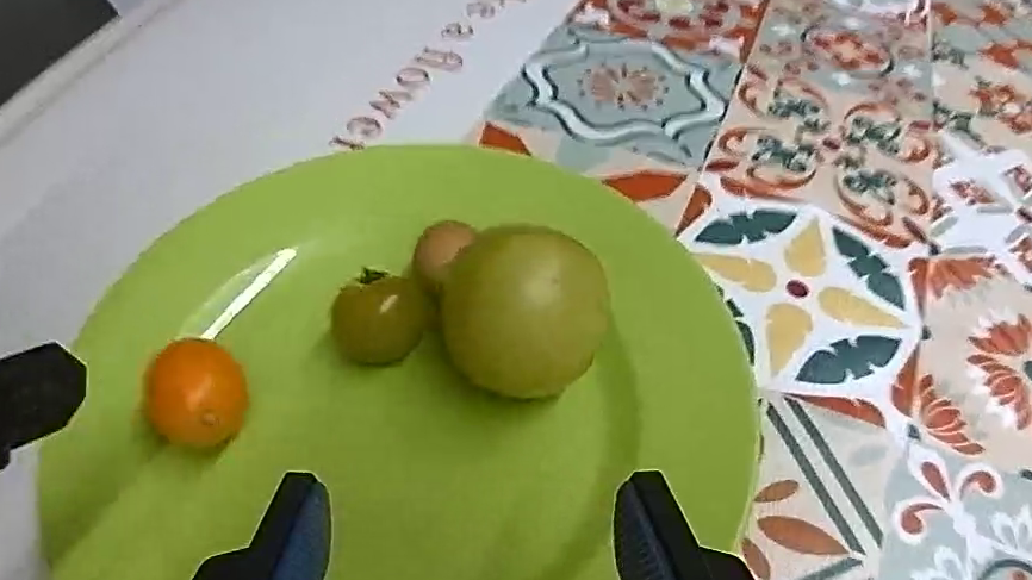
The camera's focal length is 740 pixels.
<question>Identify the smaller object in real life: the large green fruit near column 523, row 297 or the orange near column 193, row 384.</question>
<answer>the orange</answer>
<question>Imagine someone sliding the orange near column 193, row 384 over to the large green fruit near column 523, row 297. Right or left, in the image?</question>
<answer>right</answer>
